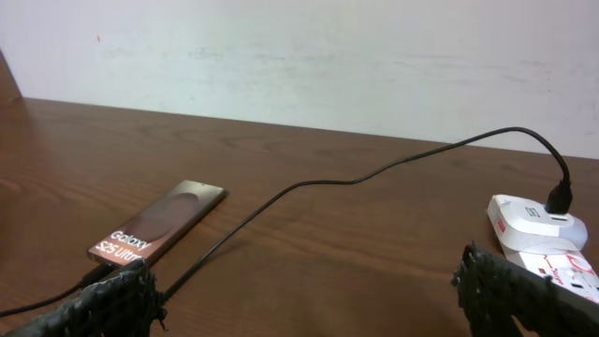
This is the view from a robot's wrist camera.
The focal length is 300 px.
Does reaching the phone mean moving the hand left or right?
Left.
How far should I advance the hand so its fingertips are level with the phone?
21 cm.
